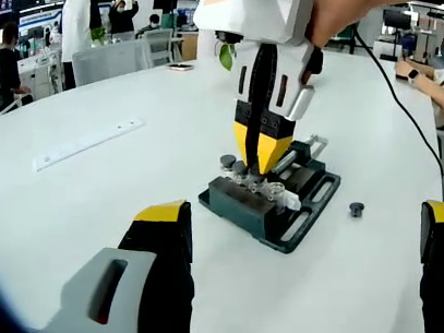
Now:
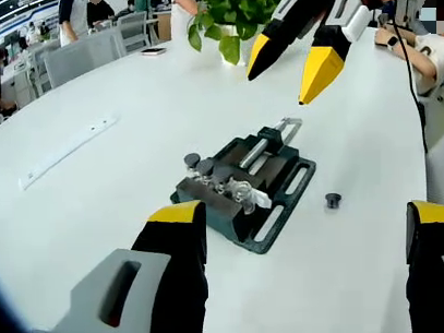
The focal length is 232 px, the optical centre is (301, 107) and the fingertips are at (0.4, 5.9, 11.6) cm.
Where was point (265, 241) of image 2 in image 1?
[291, 242]
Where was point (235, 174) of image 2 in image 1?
[268, 176]
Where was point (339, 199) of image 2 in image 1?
[363, 208]
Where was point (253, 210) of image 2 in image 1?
[283, 211]
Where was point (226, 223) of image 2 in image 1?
[256, 221]
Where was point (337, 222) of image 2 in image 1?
[359, 229]
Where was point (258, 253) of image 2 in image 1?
[283, 253]
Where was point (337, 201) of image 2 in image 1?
[361, 210]
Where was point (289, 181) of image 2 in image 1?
[316, 191]
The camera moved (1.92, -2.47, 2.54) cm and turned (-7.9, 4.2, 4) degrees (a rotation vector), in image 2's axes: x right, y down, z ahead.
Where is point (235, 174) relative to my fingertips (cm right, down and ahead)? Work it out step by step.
Match in image 1: (268, 176)
Lens distortion: small
Without the rotation = (268, 176) rotated by (7.9, -4.2, -4) degrees = (255, 146)
Shift in y = 146 - 174 = -28 px
Pixels from centre = 146 - 107 = 39 px
Depth = (focal length · move down - pixels from centre · move ahead) / shift = (232 · (-2.47) - 39 · 2.54) / (-28) = (-573.04 - 99.06) / (-28) = -672.1 / (-28) = 24.0 cm
Right of the camera ≈ -7.3 cm
Down from the camera ≈ 7.4 cm
From the fingertips = (right, down, depth) - fingertips = (-7.3, 7.4, 24.0) - (0.4, 5.9, 11.6) = (-7.7, 1.5, 12.4) cm
Would the fingertips close on that exact spot? no
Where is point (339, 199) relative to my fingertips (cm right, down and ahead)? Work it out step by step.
Match in image 1: (363, 208)
Lens distortion: too large to triangulate
Depth ≈ 25.5 cm
Right of the camera ≈ 4.6 cm
Down from the camera ≈ 10.9 cm
From the fingertips = (right, down, depth) - fingertips = (4.6, 10.9, 25.5) - (0.4, 5.9, 11.6) = (4.2, 5.0, 13.9) cm
Would the fingertips close on that exact spot? no
